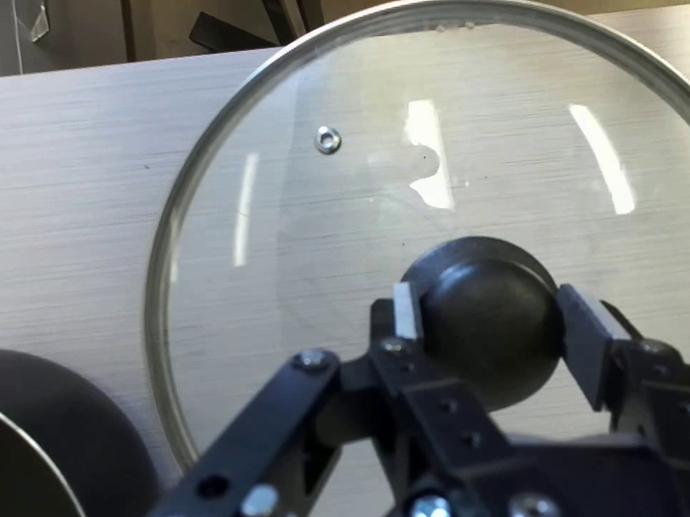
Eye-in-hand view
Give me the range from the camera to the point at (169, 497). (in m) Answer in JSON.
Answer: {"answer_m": 0.085}
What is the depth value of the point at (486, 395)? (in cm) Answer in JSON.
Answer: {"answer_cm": 15.3}
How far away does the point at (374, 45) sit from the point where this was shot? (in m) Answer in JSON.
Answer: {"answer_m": 0.207}
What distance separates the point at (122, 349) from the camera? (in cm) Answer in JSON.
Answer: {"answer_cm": 38.1}
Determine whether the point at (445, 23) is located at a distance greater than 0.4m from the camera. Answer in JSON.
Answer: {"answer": false}
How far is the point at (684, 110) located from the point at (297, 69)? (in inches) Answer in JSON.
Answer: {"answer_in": 5.9}
